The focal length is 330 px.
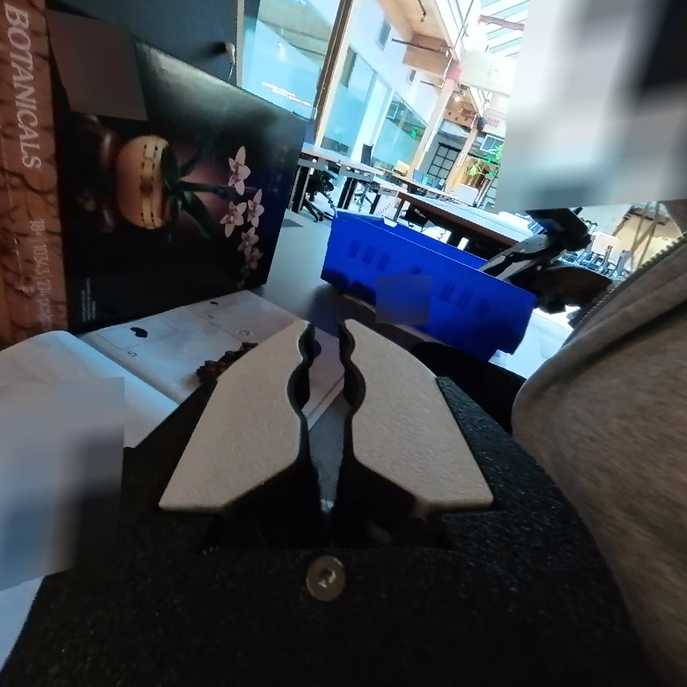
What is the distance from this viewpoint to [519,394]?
0.276 meters

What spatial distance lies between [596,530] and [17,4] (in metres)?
0.369

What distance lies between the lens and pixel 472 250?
2.275 m

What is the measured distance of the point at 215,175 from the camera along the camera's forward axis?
0.275m

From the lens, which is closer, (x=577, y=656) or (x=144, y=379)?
(x=577, y=656)

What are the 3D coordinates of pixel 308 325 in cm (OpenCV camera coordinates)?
(-1.4, -0.7, 12.1)

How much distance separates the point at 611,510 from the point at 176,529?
0.210 m

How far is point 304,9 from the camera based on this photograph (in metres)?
4.166

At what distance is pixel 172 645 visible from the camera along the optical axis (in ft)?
0.138

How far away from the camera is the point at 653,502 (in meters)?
0.152

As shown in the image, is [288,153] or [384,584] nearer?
[384,584]

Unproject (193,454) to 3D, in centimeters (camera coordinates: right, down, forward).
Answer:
(-3.4, 2.5, 7.2)

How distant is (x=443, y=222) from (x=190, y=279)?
5.703ft

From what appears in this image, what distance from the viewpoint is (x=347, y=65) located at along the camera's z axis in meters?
4.975

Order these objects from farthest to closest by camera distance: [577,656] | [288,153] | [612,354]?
[288,153] → [612,354] → [577,656]

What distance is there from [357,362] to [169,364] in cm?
19.9

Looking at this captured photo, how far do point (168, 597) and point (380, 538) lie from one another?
169 millimetres

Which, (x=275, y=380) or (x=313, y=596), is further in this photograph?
(x=275, y=380)

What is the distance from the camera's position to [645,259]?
14.432ft

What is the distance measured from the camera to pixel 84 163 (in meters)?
0.190

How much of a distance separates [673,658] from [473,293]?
33.4 centimetres

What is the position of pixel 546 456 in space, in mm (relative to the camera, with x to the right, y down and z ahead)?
(133, 74, 228)

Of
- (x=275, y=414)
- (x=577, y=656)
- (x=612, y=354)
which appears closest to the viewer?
(x=577, y=656)
